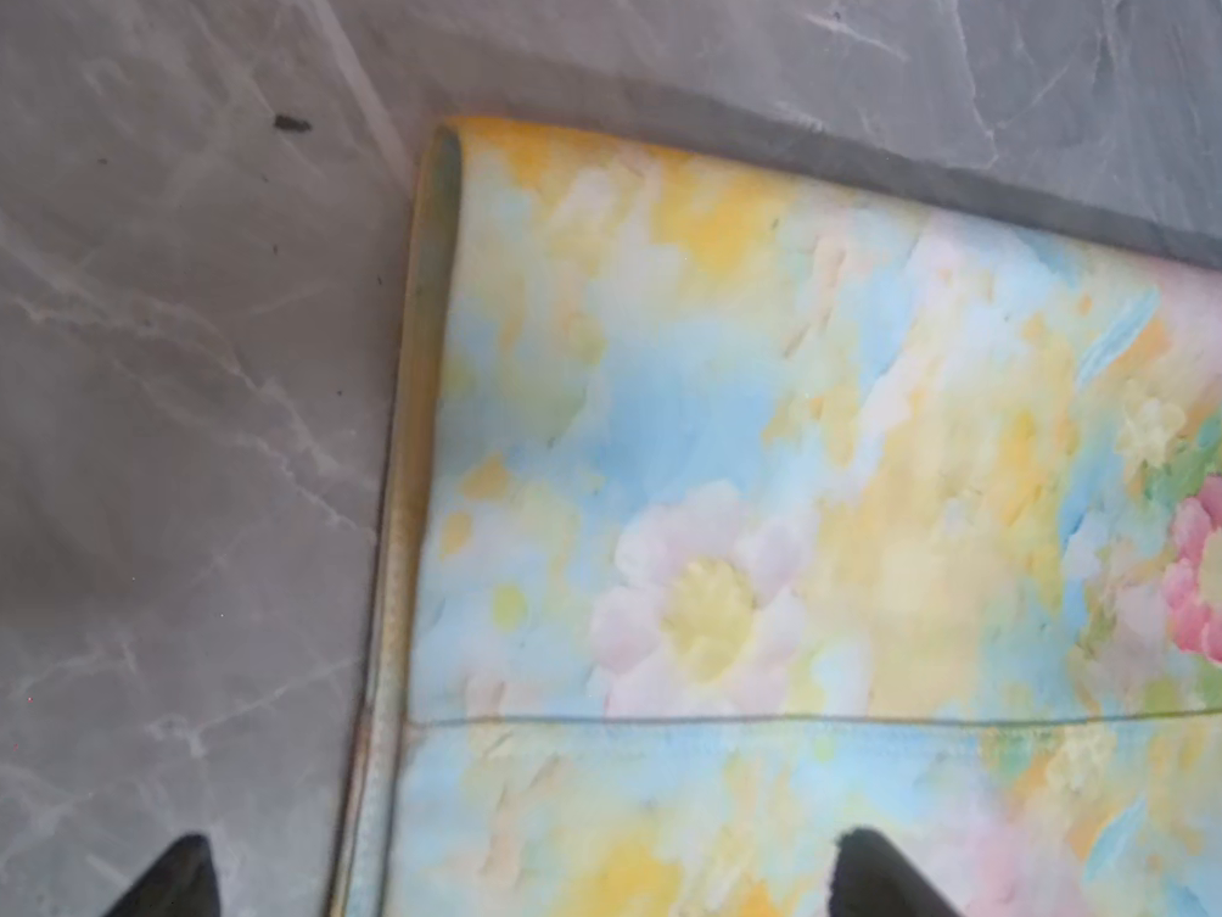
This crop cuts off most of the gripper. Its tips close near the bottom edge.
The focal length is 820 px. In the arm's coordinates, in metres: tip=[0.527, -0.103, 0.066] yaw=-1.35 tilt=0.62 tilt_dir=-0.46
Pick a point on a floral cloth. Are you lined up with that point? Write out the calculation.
Floral cloth: at (897, 496)
Going straight down, the gripper lands at: (416, 747)
Offset right in the image: about 0.106 m
Offset up in the image: about 0.034 m
Image right, in the arm's axes = (cos(yaw), sin(yaw)) = (cos(-1.35), sin(-1.35)) = (0.219, -0.976)
Image up, in the arm's axes = (-sin(yaw), cos(yaw)) = (0.976, 0.219)
Move = offset right * image right + offset up * image up = 0.106 * (0.219, -0.976) + 0.034 * (0.976, 0.219) = (0.056, -0.096) m
New position = tip + move = (0.527, -0.103) + (0.056, -0.096) = (0.583, -0.199) m
Distance to move = sqrt(0.056^2 + (-0.096)^2) = 0.111 m
Lined up (within 0.02 m)? 0.111 >= 0.02, so no
